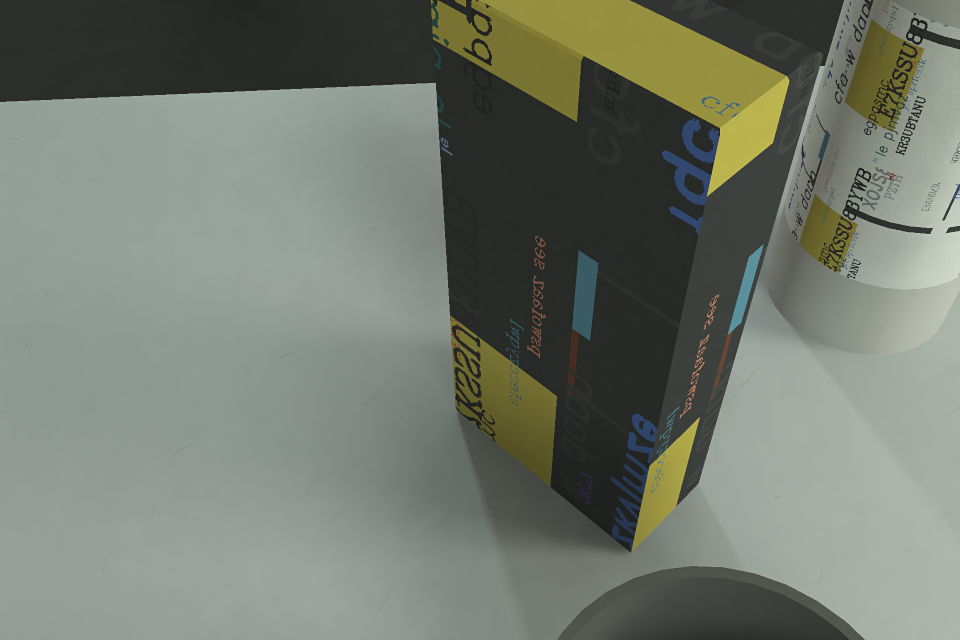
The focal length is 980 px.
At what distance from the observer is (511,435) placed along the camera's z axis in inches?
14.30

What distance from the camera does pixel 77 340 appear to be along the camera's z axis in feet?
1.361

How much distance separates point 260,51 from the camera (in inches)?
85.77

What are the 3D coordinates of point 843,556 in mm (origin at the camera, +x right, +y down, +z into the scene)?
(127, 83, 345)

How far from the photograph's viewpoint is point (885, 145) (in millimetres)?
331

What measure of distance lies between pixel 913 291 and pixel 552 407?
0.502 feet

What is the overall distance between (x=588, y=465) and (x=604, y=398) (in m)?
0.041

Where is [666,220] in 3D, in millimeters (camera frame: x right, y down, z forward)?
(44, -24, 233)

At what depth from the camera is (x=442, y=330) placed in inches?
16.34

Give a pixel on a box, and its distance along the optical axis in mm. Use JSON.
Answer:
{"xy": [608, 230], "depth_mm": 251}

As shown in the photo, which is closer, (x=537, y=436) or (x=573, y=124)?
(x=573, y=124)

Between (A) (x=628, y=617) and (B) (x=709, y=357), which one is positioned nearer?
(A) (x=628, y=617)

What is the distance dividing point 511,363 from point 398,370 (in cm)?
8.3

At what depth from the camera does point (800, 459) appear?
371 mm

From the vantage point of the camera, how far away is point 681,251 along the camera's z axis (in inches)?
9.25

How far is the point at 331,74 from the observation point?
83.40 inches

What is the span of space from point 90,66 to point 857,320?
6.897 feet

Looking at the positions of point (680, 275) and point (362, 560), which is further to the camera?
point (362, 560)
